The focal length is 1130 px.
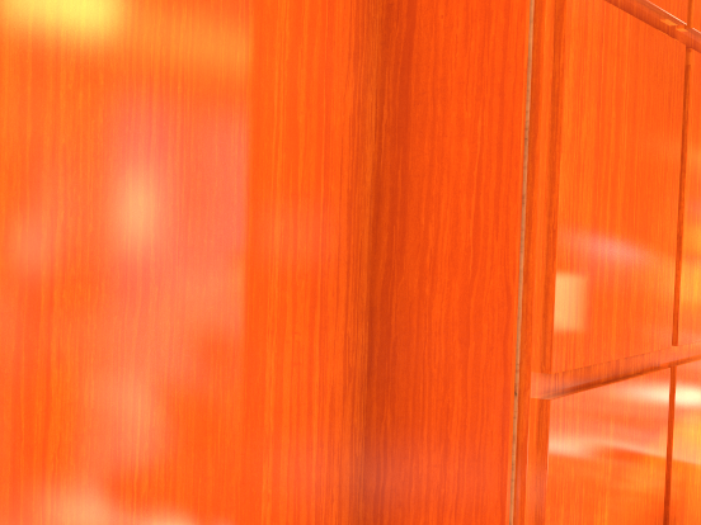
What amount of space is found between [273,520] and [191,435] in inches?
11.6

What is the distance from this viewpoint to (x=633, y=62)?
8.00ft

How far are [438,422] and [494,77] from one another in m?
0.67

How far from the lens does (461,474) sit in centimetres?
216

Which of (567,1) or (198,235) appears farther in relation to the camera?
(567,1)

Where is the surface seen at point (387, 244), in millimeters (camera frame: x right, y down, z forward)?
(76, -37, 2254)

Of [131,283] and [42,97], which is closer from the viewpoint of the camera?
[42,97]

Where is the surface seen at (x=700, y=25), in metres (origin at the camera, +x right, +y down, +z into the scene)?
(0.89, -0.60, 2.84)

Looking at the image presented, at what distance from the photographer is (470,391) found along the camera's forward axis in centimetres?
215

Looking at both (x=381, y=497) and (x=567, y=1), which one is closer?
(x=567, y=1)

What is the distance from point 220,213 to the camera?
74.2 inches

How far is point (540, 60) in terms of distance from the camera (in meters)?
2.10

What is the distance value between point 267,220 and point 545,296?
56 cm

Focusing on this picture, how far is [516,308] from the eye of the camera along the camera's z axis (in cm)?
211

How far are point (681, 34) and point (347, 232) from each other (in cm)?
113

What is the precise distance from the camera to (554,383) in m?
2.21

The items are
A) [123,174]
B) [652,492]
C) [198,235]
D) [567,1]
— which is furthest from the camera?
[652,492]

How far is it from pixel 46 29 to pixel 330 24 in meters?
0.69

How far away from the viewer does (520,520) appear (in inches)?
83.7

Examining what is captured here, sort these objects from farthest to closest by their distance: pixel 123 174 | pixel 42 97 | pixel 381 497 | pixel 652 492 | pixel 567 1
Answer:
pixel 652 492 > pixel 381 497 > pixel 567 1 > pixel 123 174 > pixel 42 97

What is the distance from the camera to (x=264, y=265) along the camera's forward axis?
1990 millimetres

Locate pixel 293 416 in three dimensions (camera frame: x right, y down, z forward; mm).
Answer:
(-104, 285, 2082)

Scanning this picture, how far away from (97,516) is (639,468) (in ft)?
4.60
